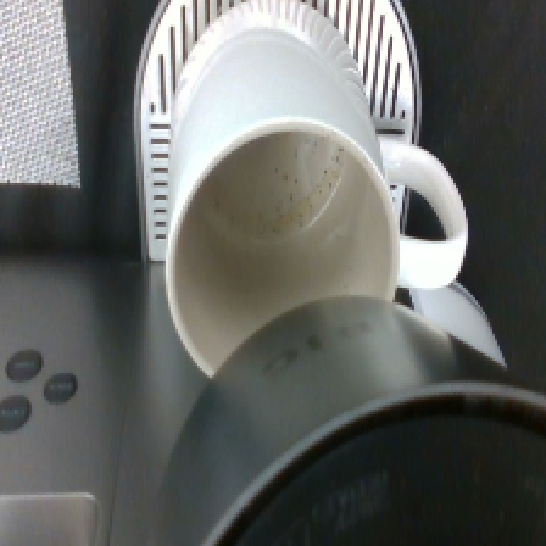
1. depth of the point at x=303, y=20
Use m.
0.280 metres
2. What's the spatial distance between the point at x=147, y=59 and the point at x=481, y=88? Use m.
0.183 metres
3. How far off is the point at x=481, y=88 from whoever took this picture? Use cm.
33.9 centimetres
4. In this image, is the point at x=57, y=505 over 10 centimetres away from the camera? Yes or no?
yes
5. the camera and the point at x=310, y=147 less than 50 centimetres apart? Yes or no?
yes
